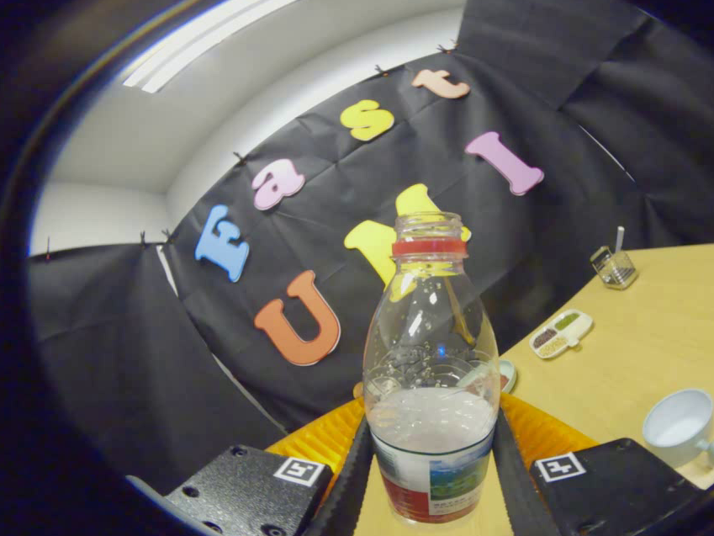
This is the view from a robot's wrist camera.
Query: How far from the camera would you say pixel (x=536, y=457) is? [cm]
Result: 5.7 centimeters
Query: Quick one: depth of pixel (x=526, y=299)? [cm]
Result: 71.2 centimeters
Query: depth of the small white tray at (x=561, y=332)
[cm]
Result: 50.6 centimeters
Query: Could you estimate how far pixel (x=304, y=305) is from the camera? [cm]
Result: 93.8 centimeters
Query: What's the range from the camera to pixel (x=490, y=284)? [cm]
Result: 75.3 centimeters
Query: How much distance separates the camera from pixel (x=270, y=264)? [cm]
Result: 100.8 centimeters
